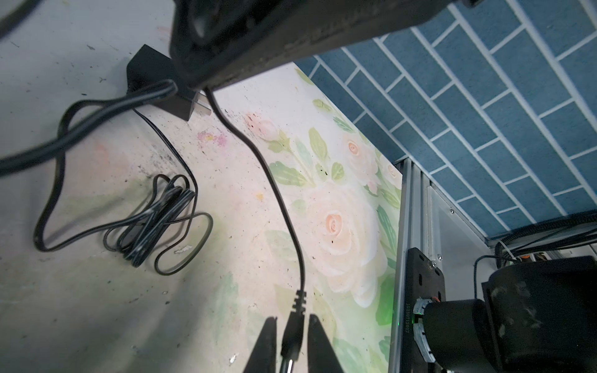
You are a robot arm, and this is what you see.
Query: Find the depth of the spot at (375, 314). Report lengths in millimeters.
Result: 227mm
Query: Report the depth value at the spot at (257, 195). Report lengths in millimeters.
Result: 205mm
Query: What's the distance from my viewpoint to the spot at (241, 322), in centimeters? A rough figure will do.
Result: 15cm
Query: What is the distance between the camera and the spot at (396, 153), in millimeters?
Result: 442mm
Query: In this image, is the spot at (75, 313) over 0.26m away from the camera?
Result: nope
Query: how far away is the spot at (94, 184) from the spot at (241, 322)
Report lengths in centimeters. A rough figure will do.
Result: 13cm
